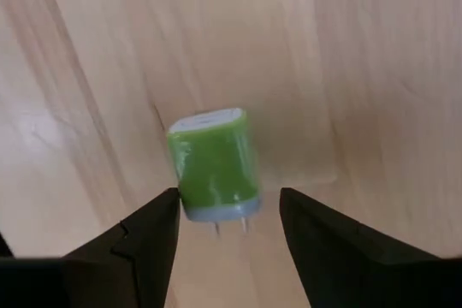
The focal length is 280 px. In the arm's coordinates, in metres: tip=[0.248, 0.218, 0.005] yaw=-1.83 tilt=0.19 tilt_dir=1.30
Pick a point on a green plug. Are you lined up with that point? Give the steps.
Green plug: at (215, 162)
Spot straight below the gripper: (234, 199)
Gap right in the image ≈ -0.006 m
Gap up in the image ≈ 0.019 m
Image right, in the arm's axes = (cos(yaw), sin(yaw)) = (cos(-1.83), sin(-1.83)) = (-0.256, -0.967)
Image up, in the arm's axes = (-sin(yaw), cos(yaw)) = (0.967, -0.256)
Move = gap right × image right + gap up × image up = -0.006 × (-0.256, -0.967) + 0.019 × (0.967, -0.256) = (0.020, 0.001) m
New position = tip + move = (0.248, 0.218) + (0.020, 0.001) = (0.268, 0.219) m
Distance to move = √(0.020² + 0.001²) = 0.02002 m
Lined up (within 0.02 m)? 0.02002 ≥ 0.02, so no
